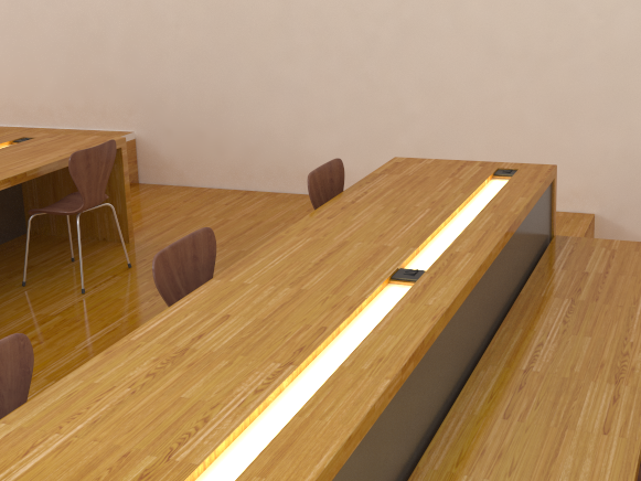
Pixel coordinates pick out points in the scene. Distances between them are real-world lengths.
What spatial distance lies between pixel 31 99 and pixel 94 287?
281 cm

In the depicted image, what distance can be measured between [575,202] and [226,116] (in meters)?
2.34

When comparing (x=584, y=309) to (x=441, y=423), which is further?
(x=584, y=309)

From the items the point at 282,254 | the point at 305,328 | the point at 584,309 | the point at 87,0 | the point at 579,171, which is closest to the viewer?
the point at 305,328

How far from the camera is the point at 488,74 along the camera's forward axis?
580 cm

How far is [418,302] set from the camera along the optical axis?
279cm

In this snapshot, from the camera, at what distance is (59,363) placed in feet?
13.0

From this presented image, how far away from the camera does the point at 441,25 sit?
582 centimetres

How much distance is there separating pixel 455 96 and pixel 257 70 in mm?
1334

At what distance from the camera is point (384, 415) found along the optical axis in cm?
232

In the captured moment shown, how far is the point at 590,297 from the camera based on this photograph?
3.67 metres

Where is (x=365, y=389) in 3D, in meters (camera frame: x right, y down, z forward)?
(0.10, 0.34, 2.27)

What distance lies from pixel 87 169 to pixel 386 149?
215 centimetres

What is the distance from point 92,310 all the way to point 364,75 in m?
2.46

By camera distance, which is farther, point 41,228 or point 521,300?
point 41,228

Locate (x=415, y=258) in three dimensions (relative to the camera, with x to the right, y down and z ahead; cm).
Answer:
(31, 6, 324)

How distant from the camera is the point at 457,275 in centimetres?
301

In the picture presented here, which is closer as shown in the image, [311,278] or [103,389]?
[103,389]

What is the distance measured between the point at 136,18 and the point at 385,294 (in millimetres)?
4288

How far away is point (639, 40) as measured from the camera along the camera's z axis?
5421 millimetres

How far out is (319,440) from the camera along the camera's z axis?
80.8 inches

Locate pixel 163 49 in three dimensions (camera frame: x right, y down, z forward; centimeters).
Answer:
(-107, -131, 659)

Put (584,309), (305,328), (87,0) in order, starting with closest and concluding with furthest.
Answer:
(305,328)
(584,309)
(87,0)
